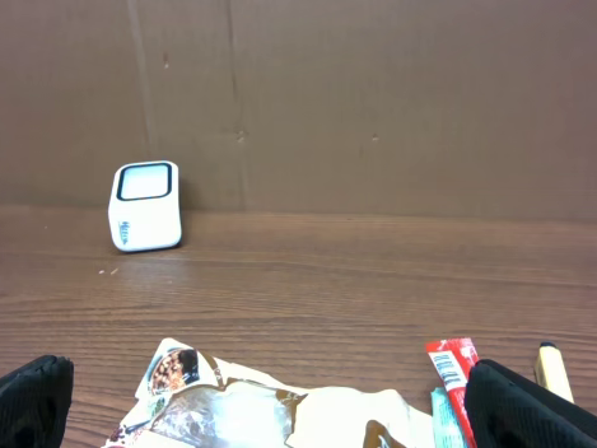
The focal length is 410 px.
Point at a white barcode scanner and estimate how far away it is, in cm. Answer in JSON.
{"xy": [145, 208], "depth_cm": 52.6}
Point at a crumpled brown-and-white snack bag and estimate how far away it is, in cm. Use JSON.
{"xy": [287, 414], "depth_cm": 26.2}
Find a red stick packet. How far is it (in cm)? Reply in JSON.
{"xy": [452, 367], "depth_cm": 28.6}
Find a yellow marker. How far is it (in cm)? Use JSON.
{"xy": [553, 369], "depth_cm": 29.3}
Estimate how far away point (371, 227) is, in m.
0.577
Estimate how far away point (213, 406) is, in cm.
26.9
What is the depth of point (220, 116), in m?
0.599
